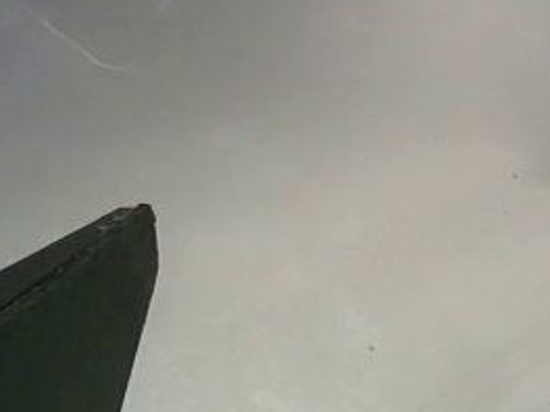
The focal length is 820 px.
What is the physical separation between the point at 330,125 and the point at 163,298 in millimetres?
63

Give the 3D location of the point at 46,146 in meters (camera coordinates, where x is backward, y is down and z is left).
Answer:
(-0.193, -0.014, 0.051)

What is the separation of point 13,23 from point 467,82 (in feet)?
0.424

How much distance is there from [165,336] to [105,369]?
0.264ft

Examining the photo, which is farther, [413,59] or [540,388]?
[540,388]

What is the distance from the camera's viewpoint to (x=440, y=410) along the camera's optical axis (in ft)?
0.825

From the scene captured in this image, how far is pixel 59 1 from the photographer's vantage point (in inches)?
7.48

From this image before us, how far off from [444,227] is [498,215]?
0.021 metres

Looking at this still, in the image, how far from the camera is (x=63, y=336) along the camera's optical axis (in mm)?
115

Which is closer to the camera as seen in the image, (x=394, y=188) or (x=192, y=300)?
(x=192, y=300)

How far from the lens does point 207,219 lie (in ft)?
0.696

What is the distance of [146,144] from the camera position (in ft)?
0.666

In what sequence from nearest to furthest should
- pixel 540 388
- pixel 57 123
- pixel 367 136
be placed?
pixel 57 123, pixel 367 136, pixel 540 388

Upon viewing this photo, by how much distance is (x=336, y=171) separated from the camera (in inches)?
8.92

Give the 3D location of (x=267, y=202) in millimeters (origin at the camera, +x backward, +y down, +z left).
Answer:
(-219, -1, 1)

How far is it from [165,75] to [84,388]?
3.87 inches

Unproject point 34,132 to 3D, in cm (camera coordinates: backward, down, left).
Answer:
(-19.2, -1.7, 5.4)

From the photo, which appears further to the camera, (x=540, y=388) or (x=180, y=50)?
(x=540, y=388)

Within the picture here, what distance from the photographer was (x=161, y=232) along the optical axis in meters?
0.207

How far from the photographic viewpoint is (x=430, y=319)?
0.246 metres

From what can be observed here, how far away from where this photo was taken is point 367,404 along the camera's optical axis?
240 mm

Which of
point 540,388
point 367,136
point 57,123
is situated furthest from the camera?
point 540,388

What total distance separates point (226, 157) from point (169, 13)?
39mm
